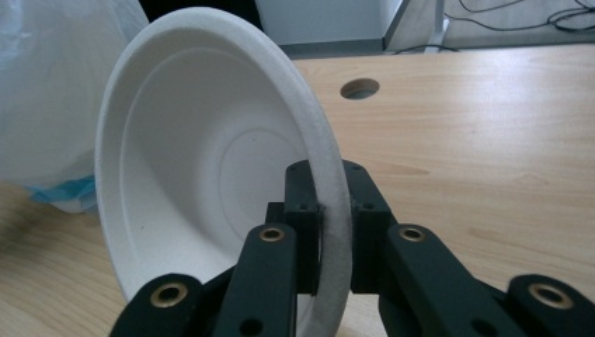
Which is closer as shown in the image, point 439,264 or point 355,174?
point 439,264

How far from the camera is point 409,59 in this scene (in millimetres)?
407

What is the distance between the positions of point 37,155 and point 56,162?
1.7 centimetres

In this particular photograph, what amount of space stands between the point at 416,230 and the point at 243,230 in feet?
0.441

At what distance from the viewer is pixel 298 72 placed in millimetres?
87

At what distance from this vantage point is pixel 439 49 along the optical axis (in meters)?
1.508

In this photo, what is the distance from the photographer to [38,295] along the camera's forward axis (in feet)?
0.936

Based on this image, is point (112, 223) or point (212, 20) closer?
point (212, 20)

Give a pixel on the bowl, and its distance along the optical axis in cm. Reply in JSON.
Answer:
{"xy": [212, 184], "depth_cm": 19.4}

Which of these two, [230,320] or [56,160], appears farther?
[56,160]

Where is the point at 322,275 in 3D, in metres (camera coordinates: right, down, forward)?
(0.007, 0.029, 0.082)

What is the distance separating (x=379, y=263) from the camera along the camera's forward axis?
78 millimetres

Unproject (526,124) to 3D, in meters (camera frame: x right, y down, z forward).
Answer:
(0.211, -0.040, 0.278)

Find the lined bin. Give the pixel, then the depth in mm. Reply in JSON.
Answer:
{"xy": [51, 91], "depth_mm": 244}

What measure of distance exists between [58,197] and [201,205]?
22.9 centimetres

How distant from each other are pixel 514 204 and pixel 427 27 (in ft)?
6.024

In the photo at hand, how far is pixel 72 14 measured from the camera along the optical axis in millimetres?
231

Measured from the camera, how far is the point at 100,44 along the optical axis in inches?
10.06

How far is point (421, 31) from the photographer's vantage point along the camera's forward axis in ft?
5.682
